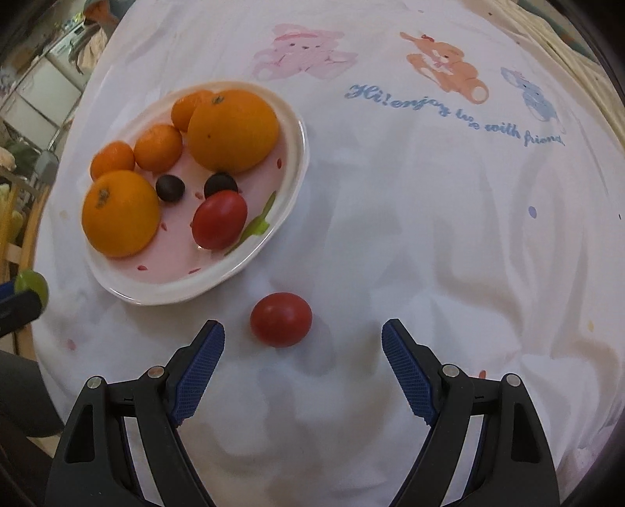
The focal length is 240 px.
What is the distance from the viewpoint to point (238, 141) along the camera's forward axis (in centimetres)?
13.1

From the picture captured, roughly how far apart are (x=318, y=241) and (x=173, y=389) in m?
0.109

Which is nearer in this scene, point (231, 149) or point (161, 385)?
point (161, 385)

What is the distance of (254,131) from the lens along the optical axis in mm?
132

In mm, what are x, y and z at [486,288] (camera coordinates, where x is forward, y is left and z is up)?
(124, -120, -19)

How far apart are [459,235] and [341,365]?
11.1cm

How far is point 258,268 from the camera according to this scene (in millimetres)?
145

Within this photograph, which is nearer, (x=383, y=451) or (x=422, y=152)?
(x=383, y=451)

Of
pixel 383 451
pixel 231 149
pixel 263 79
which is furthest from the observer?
pixel 263 79

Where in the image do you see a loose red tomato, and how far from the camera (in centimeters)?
[281,319], 11.8 centimeters

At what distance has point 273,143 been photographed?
0.493 ft

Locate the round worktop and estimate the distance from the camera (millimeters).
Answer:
(429, 233), 135 millimeters

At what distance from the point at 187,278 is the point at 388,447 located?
0.154 meters

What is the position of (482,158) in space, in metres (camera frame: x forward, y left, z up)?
(0.144, -0.147, 0.083)

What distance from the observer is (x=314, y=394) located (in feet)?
0.394

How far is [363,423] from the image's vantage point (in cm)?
10.6

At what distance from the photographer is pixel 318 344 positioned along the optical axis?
0.129 metres

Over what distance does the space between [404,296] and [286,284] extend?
6.9cm

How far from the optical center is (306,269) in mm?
140
